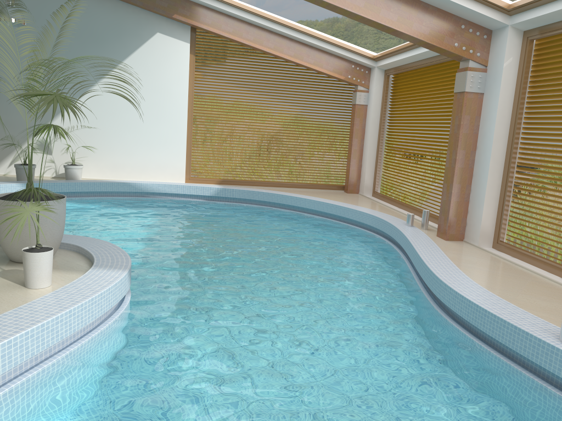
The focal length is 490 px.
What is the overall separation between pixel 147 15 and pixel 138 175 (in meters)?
3.64

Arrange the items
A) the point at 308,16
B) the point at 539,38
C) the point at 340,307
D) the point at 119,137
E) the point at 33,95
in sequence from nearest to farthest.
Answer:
the point at 33,95, the point at 340,307, the point at 539,38, the point at 119,137, the point at 308,16

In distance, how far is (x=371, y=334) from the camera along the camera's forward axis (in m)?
4.35

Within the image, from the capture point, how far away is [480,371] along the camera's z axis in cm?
379

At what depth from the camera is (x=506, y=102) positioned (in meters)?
6.68

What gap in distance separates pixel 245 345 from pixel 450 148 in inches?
190

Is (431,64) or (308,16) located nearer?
(431,64)

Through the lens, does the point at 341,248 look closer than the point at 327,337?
No

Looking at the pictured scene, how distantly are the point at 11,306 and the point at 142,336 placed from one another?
102 centimetres

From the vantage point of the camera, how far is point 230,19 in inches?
432

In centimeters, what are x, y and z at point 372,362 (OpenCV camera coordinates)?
(72, 119, 382)

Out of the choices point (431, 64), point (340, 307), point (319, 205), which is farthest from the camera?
point (319, 205)

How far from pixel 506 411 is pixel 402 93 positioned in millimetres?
8976

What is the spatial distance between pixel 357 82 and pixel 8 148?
8.20m

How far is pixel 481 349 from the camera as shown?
4.19 meters

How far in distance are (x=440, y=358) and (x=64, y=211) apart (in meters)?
3.85

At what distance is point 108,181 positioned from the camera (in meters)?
10.7

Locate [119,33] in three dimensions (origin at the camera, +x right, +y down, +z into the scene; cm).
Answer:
(-363, -400, 1095)

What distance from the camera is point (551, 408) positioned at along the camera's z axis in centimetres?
333

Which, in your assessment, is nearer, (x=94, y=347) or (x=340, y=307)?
(x=94, y=347)

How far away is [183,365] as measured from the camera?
3.56m

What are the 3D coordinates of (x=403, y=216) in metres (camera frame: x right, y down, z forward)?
(2.33, 0.12, 9.24)

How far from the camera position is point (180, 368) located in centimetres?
351
